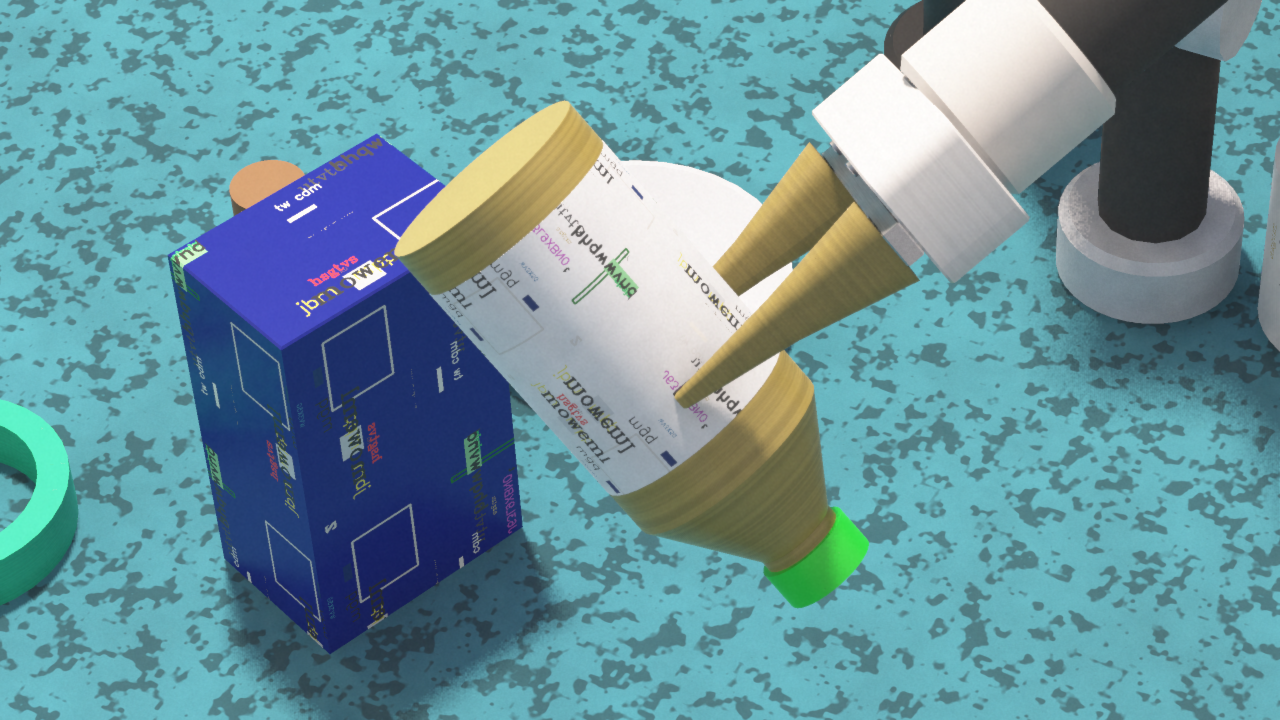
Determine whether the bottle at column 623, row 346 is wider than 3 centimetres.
Yep
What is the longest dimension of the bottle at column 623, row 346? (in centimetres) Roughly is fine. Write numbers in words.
Sixteen centimetres
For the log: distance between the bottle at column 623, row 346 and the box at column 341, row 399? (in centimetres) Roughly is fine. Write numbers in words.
Thirty-one centimetres
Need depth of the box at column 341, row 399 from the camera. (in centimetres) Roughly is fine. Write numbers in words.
One hundred twenty-eight centimetres
